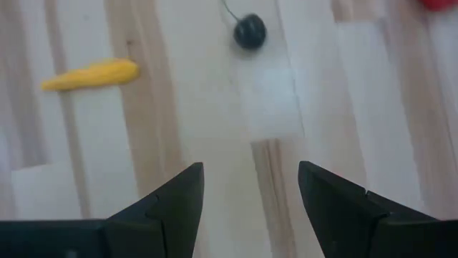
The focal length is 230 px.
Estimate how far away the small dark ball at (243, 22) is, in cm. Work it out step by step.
True span ≈ 1.9 cm
Edges: (234, 26), (259, 18)
Span in pixels = √((259 - 234)² + (26 - 18)²) = 26 px
Depth = focal length × true span / span in pixels = 230 × 1.9 / 26 = 16.8 cm
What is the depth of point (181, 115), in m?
0.18
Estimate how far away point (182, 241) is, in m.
0.07
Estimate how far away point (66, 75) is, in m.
0.17
